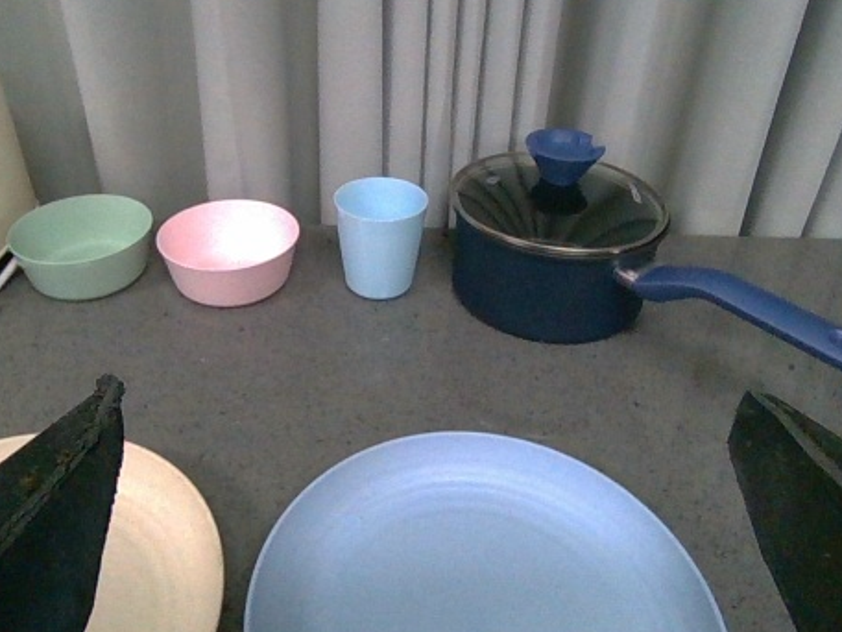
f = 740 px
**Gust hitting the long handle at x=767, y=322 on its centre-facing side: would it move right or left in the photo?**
right

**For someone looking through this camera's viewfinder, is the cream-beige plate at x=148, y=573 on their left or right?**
left

